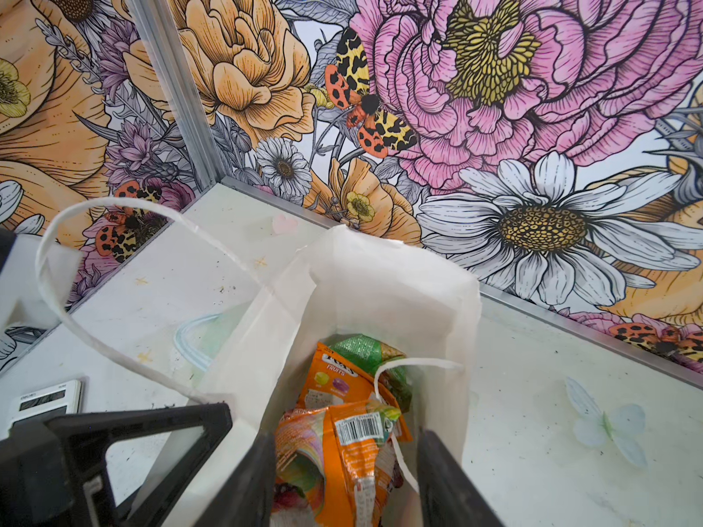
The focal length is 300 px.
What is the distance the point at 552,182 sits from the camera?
0.38m

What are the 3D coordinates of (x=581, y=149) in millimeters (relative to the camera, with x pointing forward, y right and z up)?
(343, 258, 119)

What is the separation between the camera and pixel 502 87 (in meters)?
0.34

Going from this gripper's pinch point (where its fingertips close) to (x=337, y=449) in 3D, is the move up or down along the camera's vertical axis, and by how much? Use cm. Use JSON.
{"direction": "down", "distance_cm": 7.0}

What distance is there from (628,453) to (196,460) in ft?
1.69

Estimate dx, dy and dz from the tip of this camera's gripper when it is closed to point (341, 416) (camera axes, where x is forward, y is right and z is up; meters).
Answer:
(0.129, -0.005, -0.055)

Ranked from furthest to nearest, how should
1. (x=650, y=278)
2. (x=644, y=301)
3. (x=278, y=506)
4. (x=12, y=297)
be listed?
(x=644, y=301)
(x=650, y=278)
(x=278, y=506)
(x=12, y=297)

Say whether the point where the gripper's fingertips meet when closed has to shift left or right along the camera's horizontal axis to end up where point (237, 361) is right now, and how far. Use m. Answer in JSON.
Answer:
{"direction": "left", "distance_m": 0.070}

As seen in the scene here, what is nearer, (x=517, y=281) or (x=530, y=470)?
(x=530, y=470)

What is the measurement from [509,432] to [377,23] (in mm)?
503

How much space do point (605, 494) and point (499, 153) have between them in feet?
1.35

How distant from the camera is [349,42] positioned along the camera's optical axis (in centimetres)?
38.3

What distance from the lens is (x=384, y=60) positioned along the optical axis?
37.8 cm

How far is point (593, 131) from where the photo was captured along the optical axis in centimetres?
32.8

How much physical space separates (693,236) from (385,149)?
381 millimetres

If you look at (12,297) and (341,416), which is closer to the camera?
(12,297)

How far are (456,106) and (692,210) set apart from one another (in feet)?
0.91

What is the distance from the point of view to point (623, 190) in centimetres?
35.0

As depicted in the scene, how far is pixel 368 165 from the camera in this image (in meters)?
0.49

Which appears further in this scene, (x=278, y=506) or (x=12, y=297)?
(x=278, y=506)

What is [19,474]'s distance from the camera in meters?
0.08

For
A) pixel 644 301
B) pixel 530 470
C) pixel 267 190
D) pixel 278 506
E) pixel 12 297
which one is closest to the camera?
pixel 12 297

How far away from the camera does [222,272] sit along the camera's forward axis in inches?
20.06

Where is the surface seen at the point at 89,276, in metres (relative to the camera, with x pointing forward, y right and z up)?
(0.514, -0.466, -0.023)

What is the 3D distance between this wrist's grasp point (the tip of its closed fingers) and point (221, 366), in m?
0.12

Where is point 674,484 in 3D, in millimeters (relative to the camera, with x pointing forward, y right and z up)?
(360, 402, -257)

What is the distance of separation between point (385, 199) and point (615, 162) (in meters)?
0.30
